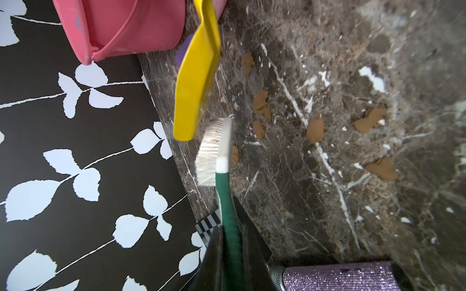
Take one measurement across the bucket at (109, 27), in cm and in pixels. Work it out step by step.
True size ~ 22.5 cm
Edges: (65, 32), (182, 32)
Apparent size = 182 - 65 = 117 px
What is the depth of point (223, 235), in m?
0.086
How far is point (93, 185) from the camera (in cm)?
47.5
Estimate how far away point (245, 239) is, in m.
0.080
